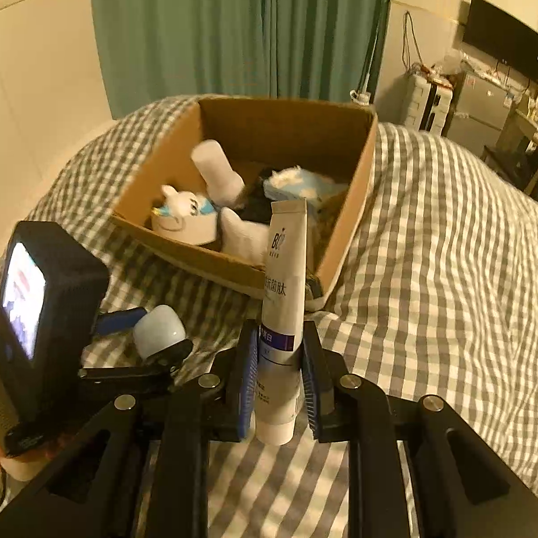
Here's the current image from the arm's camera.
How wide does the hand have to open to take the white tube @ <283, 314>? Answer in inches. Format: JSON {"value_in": 0.7}
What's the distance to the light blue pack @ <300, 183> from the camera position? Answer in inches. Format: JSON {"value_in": 10.2}
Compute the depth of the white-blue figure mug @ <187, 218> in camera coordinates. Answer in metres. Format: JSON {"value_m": 0.264}
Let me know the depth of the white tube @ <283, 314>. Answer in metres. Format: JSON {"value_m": 0.104}
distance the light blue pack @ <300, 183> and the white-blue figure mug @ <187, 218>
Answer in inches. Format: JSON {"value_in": 4.6}
